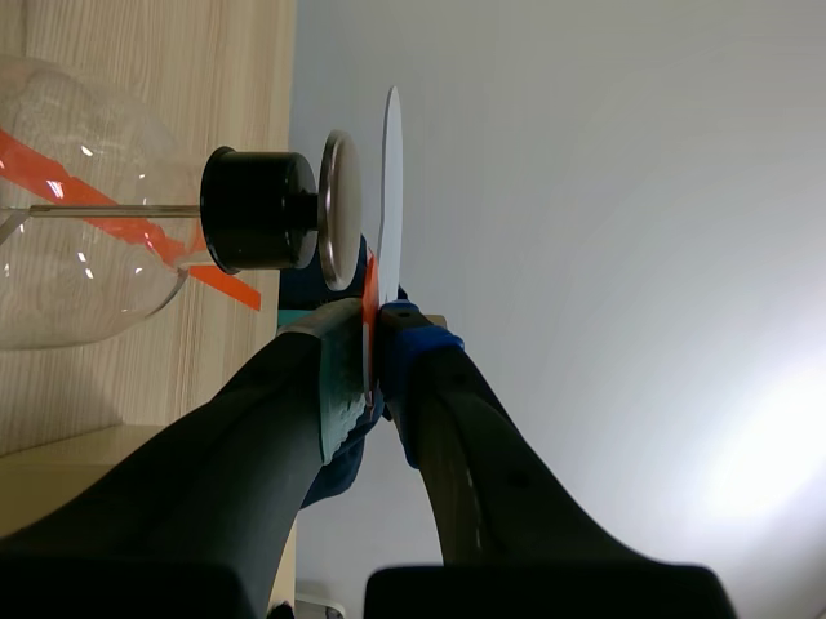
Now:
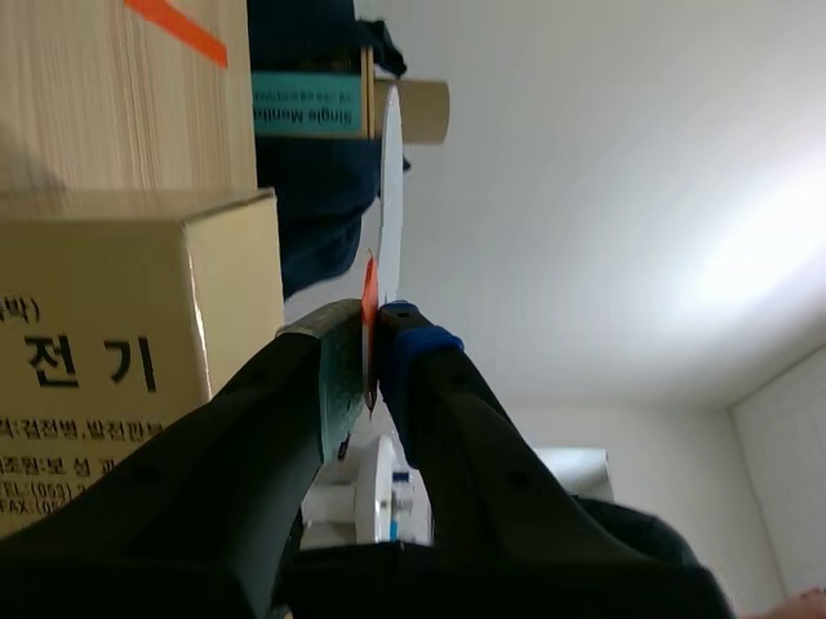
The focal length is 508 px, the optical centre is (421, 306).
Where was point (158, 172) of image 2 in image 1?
[194, 403]
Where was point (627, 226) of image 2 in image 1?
[625, 436]
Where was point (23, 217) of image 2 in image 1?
[106, 461]
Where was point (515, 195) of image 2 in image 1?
[513, 407]
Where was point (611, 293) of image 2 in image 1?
[619, 506]
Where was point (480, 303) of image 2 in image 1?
hidden
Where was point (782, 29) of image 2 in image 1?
[729, 266]
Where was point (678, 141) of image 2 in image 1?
[659, 357]
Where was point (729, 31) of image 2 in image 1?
[685, 268]
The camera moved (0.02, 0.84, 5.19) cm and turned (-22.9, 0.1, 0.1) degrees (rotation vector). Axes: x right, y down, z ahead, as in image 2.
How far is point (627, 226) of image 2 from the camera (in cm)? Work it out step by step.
Match in image 1: (625, 436)
Lens distortion: small
Without the rotation = (625, 436) rotated by (22.9, -0.1, -0.1) degrees = (620, 229)
Shift in x = 620 - 627 = -7 px, too small to triangulate
Depth by eye: about 143.3 cm
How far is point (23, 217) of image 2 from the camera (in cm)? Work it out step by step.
Match in image 1: (106, 461)
Lens distortion: small
Without the rotation = (106, 461) rotated by (22.9, -0.1, -0.1) degrees = (117, 254)
Shift in x = 117 - 23 = 94 px
Pixels from centre = 117 - 421 = -304 px
Depth = (focal length * move right - pixels from centre * move ahead) / shift = (508 * 0.02 - (-304) * 5.19) / 94 = (10.16 - (-1577.76)) / 94 = 1587.92 / 94 = 16.9 cm
